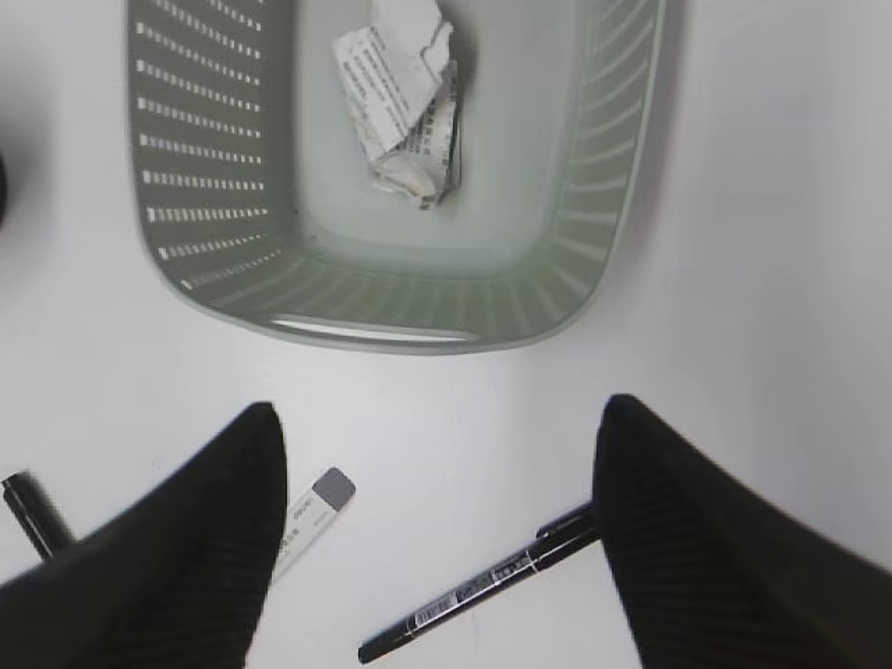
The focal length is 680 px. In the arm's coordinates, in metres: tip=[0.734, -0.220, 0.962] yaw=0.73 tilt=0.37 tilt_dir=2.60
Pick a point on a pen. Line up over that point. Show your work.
Pen: pixel (481, 587)
Going straight down, the gripper lands at: (479, 337)
Gap right in the image ≈ 0.001 m
Gap up in the image ≈ -0.111 m
Image right, in the arm's axes = (cos(yaw), sin(yaw)) = (cos(0.73), sin(0.73)) = (0.745, 0.667)
Image up, in the arm's axes = (-sin(yaw), cos(yaw)) = (-0.667, 0.745)
Move = gap right · image right + gap up · image up = 0.001 · (0.745, 0.667) + (-0.111) · (-0.667, 0.745) = (0.075, -0.082) m
Goal = tip + move = (0.734, -0.220) + (0.075, -0.082) = (0.809, -0.302) m
Length of the move = √(0.075² + (-0.082)²) = 0.111 m
Lined up before moving (within 0.02 m)? 0.111 ≥ 0.02, so no
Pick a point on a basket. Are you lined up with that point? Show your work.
Basket: pixel (378, 298)
Going straight down, the gripper lands at: (479, 337)
Gap right in the image ≈ -0.037 m
Gap up in the image ≈ 0.018 m
Image right, in the arm's axes = (cos(yaw), sin(yaw)) = (cos(0.73), sin(0.73)) = (0.745, 0.667)
Image up, in the arm's axes = (-sin(yaw), cos(yaw)) = (-0.667, 0.745)
Move = gap right · image right + gap up · image up = -0.037 · (0.745, 0.667) + 0.018 · (-0.667, 0.745) = (-0.040, -0.011) m
Goal = tip + move = (0.734, -0.220) + (-0.040, -0.011) = (0.694, -0.231) m
Length of the move = √((-0.040)² + (-0.011)²) = 0.041 m
Lined up (within 0.02 m)? 0.041 ≥ 0.02, so no
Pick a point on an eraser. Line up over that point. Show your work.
Eraser: pixel (314, 517)
Going straight down, the gripper lands at: (479, 337)
Gap right in the image ≈ -0.073 m
Gap up in the image ≈ -0.080 m
Image right, in the arm's axes = (cos(yaw), sin(yaw)) = (cos(0.73), sin(0.73)) = (0.745, 0.667)
Image up, in the arm's axes = (-sin(yaw), cos(yaw)) = (-0.667, 0.745)
Move = gap right · image right + gap up · image up = -0.073 · (0.745, 0.667) + (-0.080) · (-0.667, 0.745) = (-0.001, -0.108) m
Goal = tip + move = (0.734, -0.220) + (-0.001, -0.108) = (0.733, -0.328) m
Length of the move = √((-0.001)² + (-0.108)²) = 0.108 m
Lined up before moving (within 0.02 m)? 0.108 ≥ 0.02, so no
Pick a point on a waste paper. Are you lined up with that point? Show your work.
Waste paper: pixel (406, 98)
Going straight down, the gripper lands at: (479, 337)
Gap right in the image ≈ -0.032 m
Gap up in the image ≈ 0.101 m
Image right, in the arm's axes = (cos(yaw), sin(yaw)) = (cos(0.73), sin(0.73)) = (0.745, 0.667)
Image up, in the arm's axes = (-sin(yaw), cos(yaw)) = (-0.667, 0.745)
Move = gap right · image right + gap up · image up = -0.032 · (0.745, 0.667) + 0.101 · (-0.667, 0.745) = (-0.091, 0.054) m
Goal = tip + move = (0.734, -0.220) + (-0.091, 0.054) = (0.643, -0.166) m
Length of the move = √((-0.091)² + 0.054²) = 0.106 m
Lined up (within 0.02 m)? 0.106 ≥ 0.02, so no
